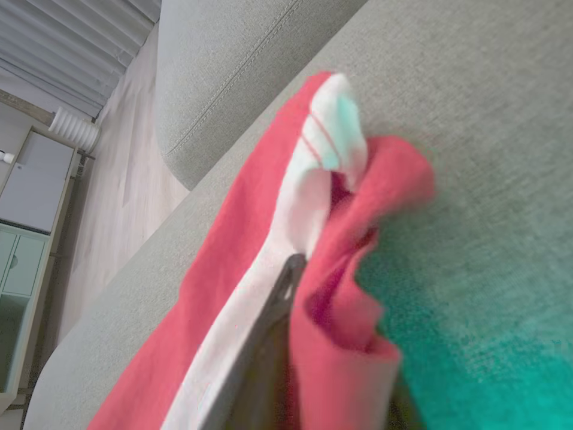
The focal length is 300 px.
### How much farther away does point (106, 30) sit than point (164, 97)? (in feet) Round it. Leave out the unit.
9

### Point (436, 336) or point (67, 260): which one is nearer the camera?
point (436, 336)

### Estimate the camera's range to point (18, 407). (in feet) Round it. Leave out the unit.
5

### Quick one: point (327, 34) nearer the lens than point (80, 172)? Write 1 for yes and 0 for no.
1

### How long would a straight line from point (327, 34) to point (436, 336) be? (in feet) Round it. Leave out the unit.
1

